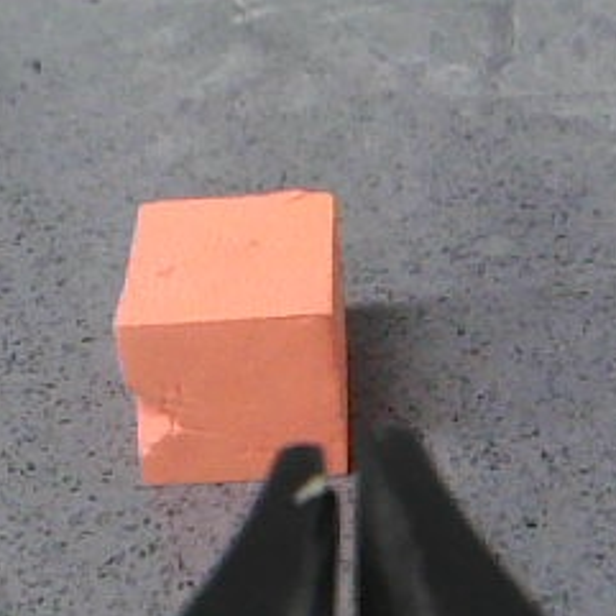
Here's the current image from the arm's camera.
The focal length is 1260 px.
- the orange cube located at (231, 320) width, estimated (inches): 2.4
